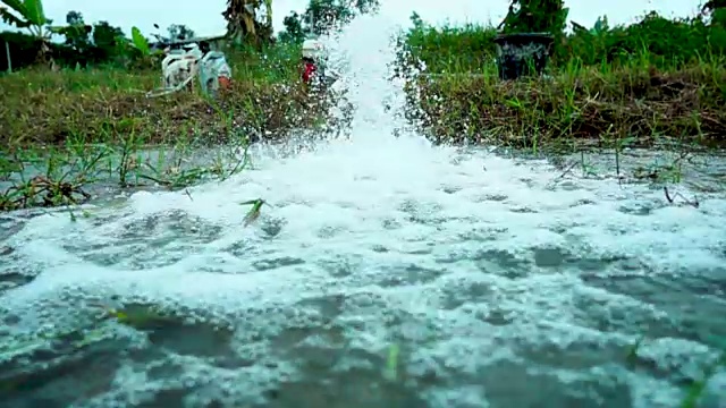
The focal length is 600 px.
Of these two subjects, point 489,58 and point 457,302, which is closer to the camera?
point 457,302

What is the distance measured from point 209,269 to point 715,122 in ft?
9.96

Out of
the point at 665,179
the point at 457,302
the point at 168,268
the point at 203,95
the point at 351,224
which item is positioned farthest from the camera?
the point at 203,95

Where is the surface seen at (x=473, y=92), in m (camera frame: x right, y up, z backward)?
(0.74, 0.75, -4.04)

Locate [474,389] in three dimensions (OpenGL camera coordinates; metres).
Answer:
(0.14, -0.23, -0.75)

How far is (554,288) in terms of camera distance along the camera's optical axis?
1.07 metres

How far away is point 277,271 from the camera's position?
1.23 meters

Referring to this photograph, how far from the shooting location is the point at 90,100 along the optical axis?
5.03m

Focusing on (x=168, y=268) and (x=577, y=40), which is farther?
(x=577, y=40)

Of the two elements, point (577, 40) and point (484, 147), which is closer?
point (484, 147)

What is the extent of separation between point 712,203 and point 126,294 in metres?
1.52

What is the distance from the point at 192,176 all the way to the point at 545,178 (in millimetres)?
1340

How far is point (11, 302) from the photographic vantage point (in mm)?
1096

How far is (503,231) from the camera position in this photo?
147 centimetres

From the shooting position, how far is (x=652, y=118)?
3426 mm

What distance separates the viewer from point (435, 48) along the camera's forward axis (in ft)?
24.6

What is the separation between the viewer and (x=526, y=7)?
6430 mm

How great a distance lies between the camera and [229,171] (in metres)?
2.57

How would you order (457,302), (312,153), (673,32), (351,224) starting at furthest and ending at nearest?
(673,32) > (312,153) > (351,224) > (457,302)

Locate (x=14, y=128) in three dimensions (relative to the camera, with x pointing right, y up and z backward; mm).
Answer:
(-2439, 528, -4211)

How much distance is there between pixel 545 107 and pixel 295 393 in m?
3.30

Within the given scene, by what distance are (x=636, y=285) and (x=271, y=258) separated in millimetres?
732

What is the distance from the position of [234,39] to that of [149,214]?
834 cm
